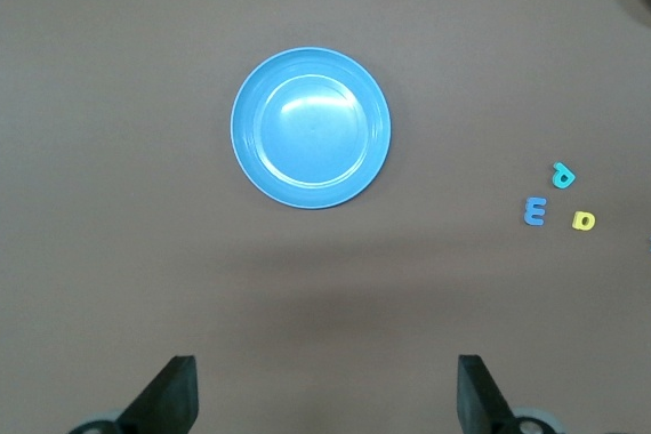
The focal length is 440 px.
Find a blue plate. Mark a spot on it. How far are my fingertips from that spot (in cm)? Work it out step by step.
Where the fingertips would meet: at (328, 365), depth ≈ 16.4 cm
Blue plate: at (311, 121), depth ≈ 56.1 cm
Forward = object depth − fingertip depth = 56.1 − 16.4 = 39.7 cm
Right of the fingertips ≈ -4.7 cm
Down from the fingertips ≈ -15.9 cm
Straight-line distance = √(forward² + right² + down²) = √(39.7² + (-4.7)² + (-15.9)²) = 43.0 cm
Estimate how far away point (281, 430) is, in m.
0.619
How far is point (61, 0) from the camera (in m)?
0.548
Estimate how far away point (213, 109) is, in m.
0.565
